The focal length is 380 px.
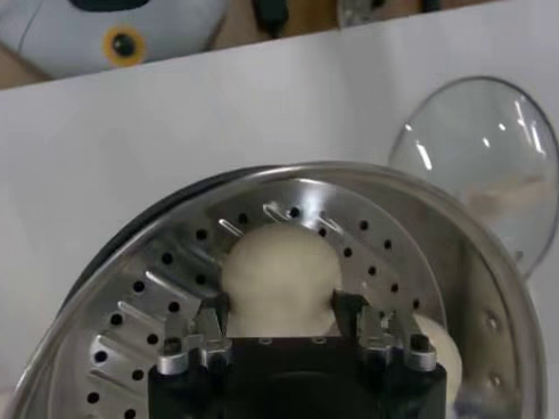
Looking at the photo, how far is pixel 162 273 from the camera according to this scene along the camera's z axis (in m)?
0.217

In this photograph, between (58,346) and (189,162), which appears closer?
(58,346)

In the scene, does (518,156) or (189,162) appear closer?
(189,162)

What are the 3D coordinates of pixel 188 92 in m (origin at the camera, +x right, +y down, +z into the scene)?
(-0.090, -0.115, 0.370)

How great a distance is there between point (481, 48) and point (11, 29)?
36.67 inches

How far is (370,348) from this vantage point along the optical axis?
15.0 cm

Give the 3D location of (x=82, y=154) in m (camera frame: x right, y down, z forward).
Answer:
(-0.181, -0.051, 0.339)

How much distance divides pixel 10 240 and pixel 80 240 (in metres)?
0.056

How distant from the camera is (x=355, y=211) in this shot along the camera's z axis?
26.2 centimetres

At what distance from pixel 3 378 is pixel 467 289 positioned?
391 mm

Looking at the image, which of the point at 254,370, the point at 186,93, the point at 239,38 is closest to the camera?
the point at 254,370

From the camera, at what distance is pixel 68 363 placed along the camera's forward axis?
196 millimetres

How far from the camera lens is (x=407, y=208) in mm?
258

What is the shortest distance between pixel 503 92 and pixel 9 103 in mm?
558

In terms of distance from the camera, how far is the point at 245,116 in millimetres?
390

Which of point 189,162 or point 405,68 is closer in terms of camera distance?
point 189,162

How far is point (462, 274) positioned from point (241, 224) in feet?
0.517

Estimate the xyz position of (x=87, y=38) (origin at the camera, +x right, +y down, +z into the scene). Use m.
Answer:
(-0.422, -0.375, 0.812)

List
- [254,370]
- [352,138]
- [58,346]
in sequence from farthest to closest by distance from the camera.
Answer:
[352,138]
[58,346]
[254,370]

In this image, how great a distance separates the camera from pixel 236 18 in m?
1.028

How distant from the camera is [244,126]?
39.0cm

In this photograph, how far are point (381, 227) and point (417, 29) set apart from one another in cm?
30.8

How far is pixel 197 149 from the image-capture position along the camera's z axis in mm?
375
